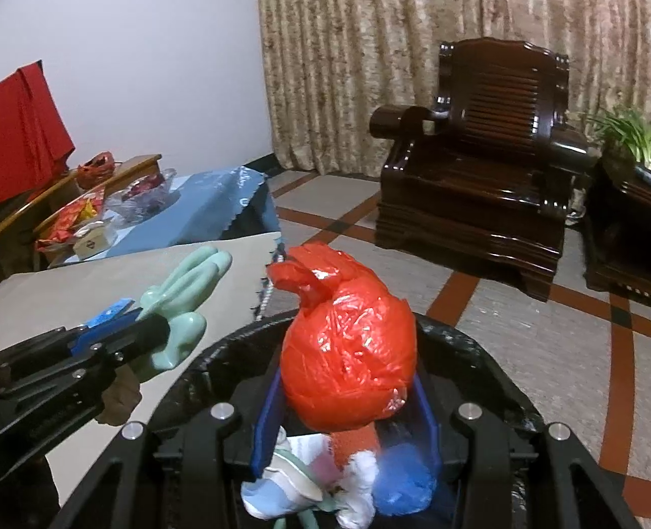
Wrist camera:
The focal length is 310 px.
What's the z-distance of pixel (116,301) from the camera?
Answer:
47.8 cm.
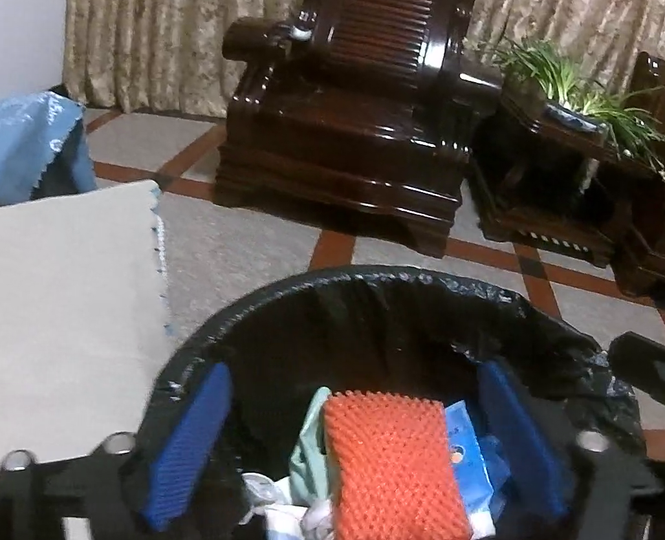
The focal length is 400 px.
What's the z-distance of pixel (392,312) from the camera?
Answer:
34.8 cm.
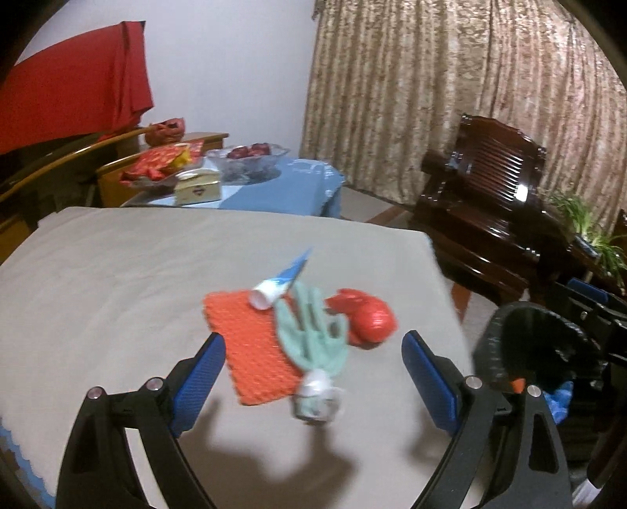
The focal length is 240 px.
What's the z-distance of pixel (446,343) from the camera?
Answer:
26.6 cm.
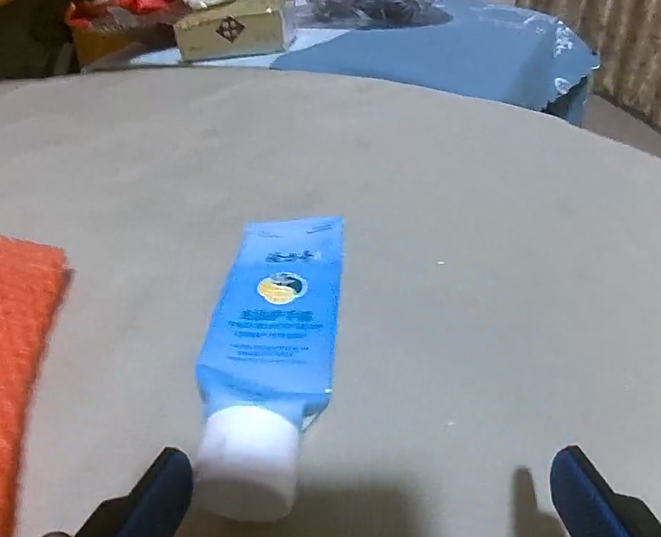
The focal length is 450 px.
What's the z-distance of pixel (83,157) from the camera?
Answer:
30.2 cm.
